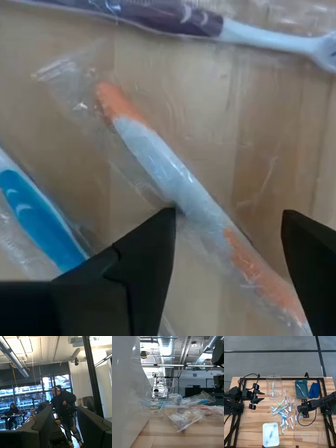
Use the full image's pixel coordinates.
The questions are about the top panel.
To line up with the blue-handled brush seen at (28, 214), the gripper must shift left.
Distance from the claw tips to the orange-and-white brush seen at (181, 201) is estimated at 19 mm.
